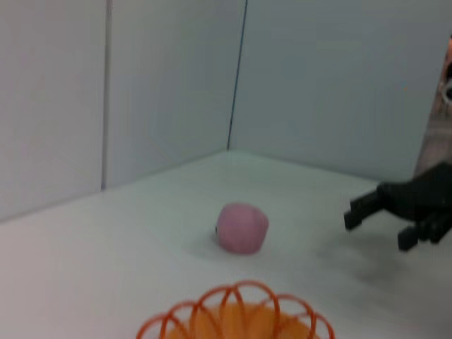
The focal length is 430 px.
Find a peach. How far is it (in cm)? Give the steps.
Pixel: (242, 227)
Opposite edges: (216, 220), (265, 236)
Span in pixels = sqrt((265 - 216)^2 + (236 - 220)^2) = 52 px
Real span ≈ 5.4 cm
Distance from the camera = focal length * real span / span in pixels = 430 * 5.4 / 52 = 44.7 cm
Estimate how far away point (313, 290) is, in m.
0.407
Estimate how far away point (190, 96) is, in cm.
71.1
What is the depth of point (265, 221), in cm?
45.3
